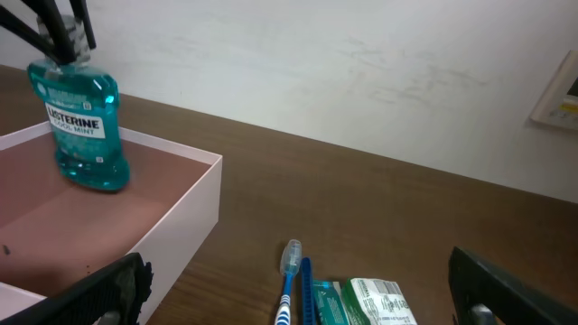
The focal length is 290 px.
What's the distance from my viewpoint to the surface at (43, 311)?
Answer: The surface at (43, 311) sits about 6.0 cm away.
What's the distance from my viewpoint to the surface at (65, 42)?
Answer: The surface at (65, 42) sits about 23.8 cm away.
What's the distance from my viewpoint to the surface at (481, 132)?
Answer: The surface at (481, 132) sits about 56.0 cm away.
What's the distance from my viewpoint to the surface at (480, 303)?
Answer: The surface at (480, 303) sits about 7.8 cm away.
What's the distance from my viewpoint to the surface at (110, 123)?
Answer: The surface at (110, 123) sits about 30.0 cm away.
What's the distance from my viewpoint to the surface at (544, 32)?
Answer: The surface at (544, 32) sits about 47.2 cm away.
